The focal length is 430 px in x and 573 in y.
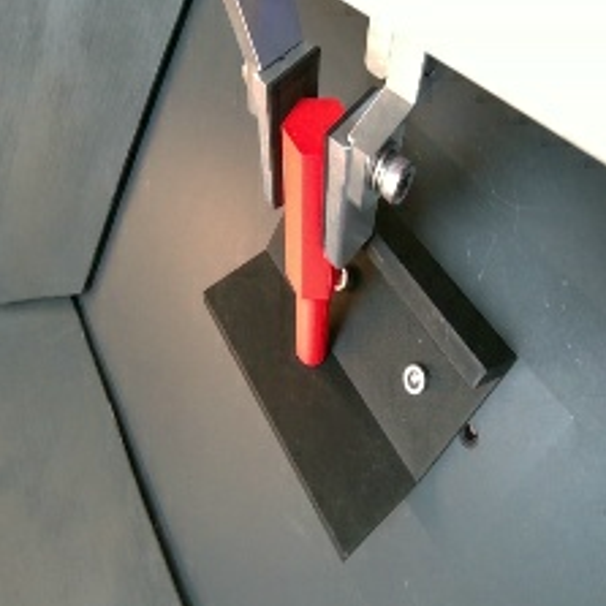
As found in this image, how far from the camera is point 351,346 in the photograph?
0.20 m

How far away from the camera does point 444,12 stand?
0.211 ft

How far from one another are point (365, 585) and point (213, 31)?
26.5cm

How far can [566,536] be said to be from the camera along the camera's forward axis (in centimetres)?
15.8

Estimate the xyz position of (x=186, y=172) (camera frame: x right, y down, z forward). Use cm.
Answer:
(-8.2, -6.8, 29.3)

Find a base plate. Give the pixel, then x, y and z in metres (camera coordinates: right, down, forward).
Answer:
(362,414), at (0.028, 0.039, 0.198)

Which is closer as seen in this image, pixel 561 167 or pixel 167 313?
pixel 561 167

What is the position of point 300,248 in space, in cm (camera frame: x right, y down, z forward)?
(-0.1, -1.5, 15.1)

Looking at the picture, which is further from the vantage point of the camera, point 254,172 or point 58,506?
point 58,506

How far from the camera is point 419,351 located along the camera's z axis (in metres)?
0.18

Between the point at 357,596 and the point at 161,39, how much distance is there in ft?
0.95

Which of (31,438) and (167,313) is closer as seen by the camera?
(167,313)

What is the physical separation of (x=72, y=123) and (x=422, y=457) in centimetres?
30.4

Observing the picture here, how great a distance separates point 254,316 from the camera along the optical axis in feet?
0.72

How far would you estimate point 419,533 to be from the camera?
191 millimetres

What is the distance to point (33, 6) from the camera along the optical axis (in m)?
0.29

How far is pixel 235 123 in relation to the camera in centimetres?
26.5

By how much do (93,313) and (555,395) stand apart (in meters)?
0.35
